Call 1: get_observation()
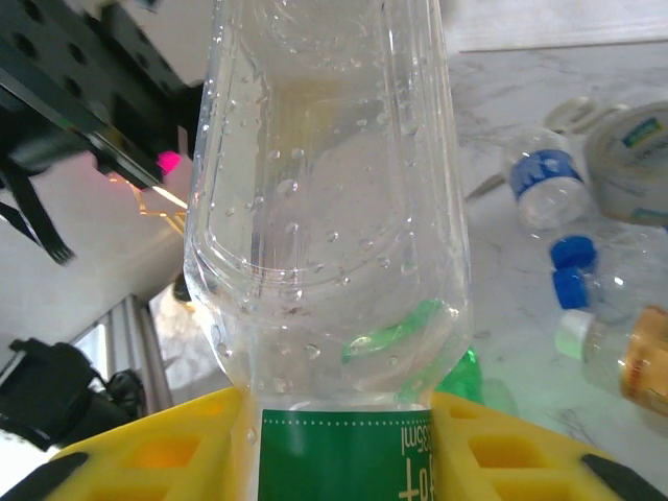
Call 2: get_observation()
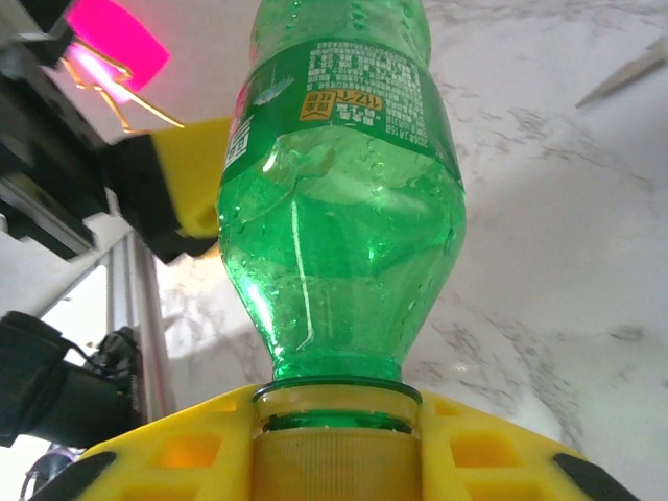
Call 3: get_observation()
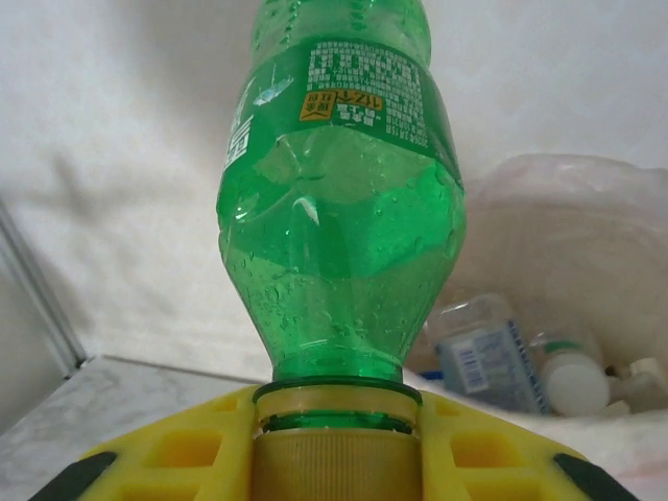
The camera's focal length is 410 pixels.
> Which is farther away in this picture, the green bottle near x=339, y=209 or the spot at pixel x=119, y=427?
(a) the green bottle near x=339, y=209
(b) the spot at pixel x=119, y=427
b
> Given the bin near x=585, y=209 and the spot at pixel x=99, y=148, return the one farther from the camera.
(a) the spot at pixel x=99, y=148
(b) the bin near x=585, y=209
a
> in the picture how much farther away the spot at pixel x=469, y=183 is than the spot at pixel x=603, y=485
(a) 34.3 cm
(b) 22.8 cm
a
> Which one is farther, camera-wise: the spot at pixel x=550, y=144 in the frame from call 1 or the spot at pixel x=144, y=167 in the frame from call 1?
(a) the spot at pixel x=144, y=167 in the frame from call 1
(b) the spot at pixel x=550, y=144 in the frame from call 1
b
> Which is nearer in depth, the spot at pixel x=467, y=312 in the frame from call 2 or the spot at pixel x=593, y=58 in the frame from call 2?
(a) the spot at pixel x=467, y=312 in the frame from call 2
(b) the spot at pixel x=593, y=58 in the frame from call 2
a
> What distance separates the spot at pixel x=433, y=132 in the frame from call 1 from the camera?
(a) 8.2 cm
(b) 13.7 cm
a
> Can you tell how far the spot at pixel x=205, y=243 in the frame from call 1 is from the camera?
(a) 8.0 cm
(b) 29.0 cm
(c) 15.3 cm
a
